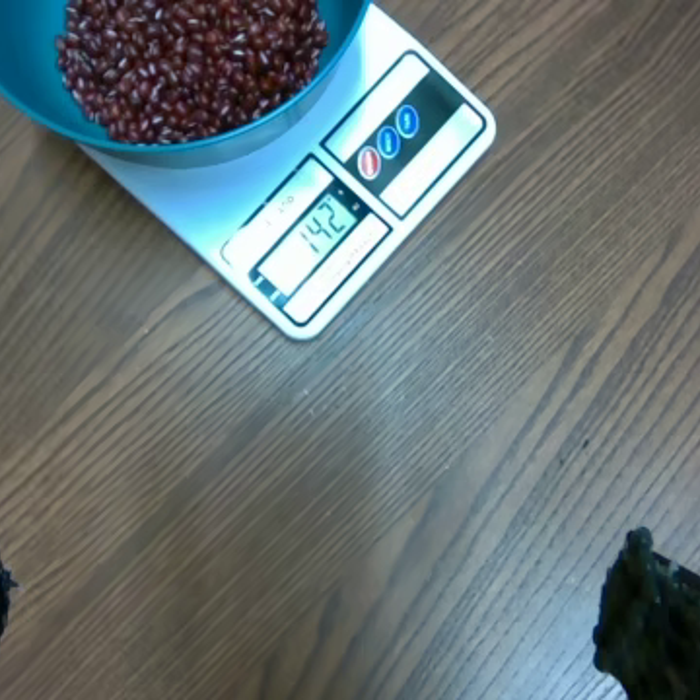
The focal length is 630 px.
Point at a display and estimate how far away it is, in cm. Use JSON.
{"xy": [331, 220], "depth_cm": 31.2}
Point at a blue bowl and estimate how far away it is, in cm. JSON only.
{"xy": [10, 30], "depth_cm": 26.4}
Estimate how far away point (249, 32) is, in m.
0.280
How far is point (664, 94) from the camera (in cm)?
33.3
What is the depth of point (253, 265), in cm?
31.0
